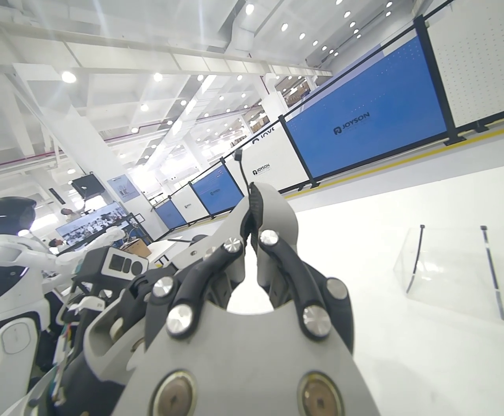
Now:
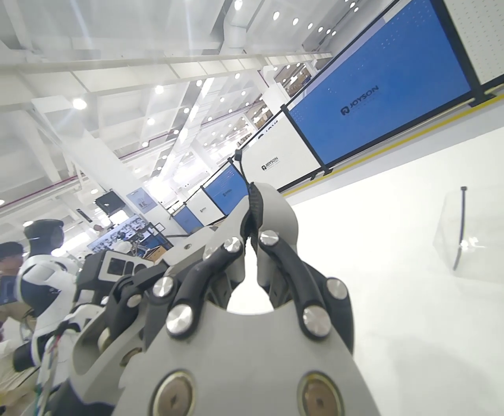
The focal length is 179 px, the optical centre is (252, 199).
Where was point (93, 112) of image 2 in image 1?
[82, 88]
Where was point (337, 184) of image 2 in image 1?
[322, 200]
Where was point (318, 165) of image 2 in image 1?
[306, 178]
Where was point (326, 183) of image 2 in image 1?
[312, 196]
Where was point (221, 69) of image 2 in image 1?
[225, 68]
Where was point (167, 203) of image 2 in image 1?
[150, 194]
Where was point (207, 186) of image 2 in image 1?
[195, 183]
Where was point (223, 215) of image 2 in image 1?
[207, 213]
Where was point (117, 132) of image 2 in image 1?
[106, 113]
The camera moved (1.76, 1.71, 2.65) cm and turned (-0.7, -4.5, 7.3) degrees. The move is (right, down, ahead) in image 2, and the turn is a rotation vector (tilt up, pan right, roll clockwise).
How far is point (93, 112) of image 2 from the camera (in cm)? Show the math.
In image 1: (82, 88)
Lens distortion: too large to triangulate
Depth ≈ 440.7 cm
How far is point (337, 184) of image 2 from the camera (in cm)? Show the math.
In image 1: (322, 200)
Lens distortion: small
With the camera's turn undone = (322, 200) rotated by (0.7, 4.5, -7.3) degrees = (338, 188)
Disparity in y = 188 - 184 = 4 px, too small to triangulate
Depth ≈ 201.6 cm
